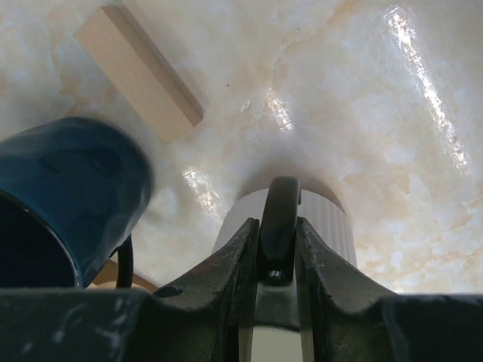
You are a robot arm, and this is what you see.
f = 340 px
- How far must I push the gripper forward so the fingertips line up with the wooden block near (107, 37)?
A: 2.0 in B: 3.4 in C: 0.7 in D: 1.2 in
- B: 3.4 in
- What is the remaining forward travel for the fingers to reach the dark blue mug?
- 0.6 in.
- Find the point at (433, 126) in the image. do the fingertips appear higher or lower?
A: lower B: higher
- A: lower
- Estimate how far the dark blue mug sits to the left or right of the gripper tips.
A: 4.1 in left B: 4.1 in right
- A: 4.1 in left
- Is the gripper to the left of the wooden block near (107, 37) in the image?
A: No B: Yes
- A: No
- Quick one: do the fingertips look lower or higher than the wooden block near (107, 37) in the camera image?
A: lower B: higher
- A: lower
